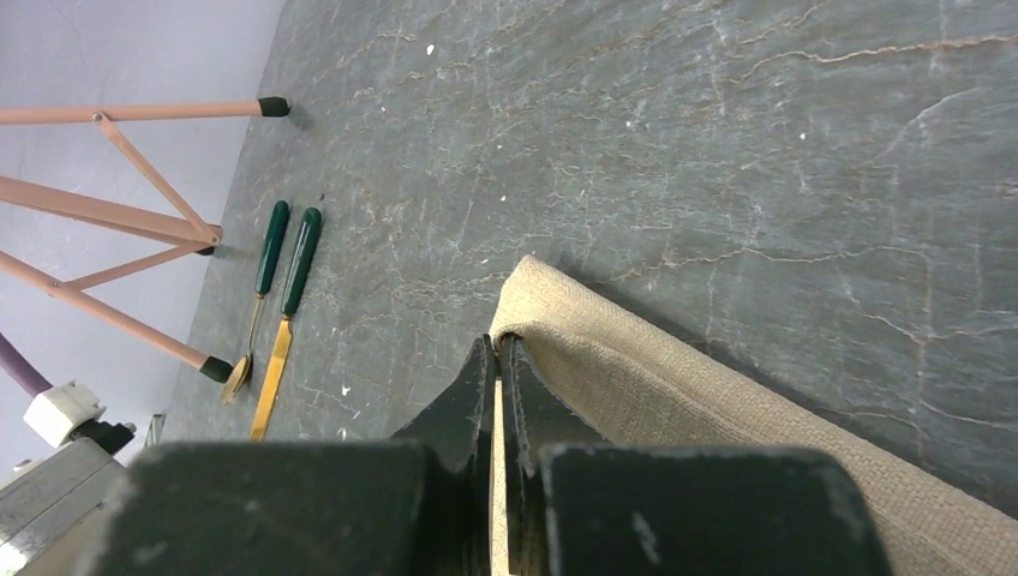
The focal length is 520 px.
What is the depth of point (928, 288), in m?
0.10
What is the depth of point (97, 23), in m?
0.61
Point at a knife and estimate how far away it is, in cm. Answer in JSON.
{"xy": [309, 233], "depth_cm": 37.5}
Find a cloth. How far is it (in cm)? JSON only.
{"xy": [656, 395], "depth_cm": 13.9}
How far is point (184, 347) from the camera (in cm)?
47.1
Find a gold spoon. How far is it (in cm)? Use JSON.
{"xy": [281, 210], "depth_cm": 44.3}
